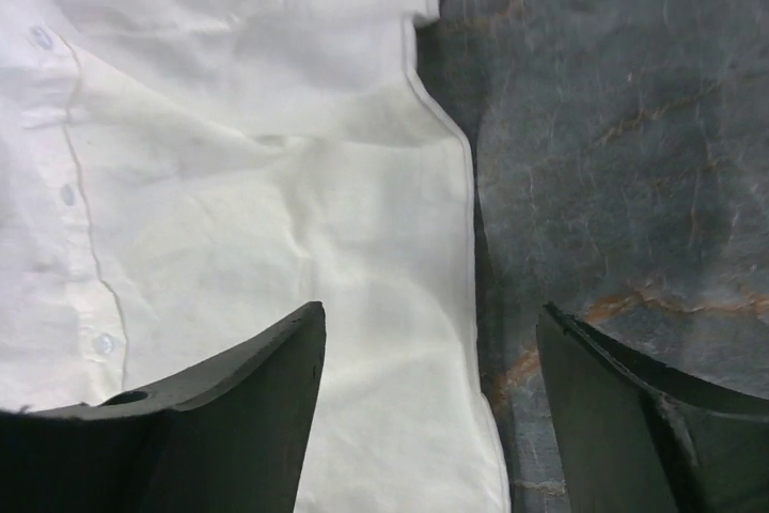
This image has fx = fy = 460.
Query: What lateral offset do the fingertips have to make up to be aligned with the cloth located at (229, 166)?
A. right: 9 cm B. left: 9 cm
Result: B
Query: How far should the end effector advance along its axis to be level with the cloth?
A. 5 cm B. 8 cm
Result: B
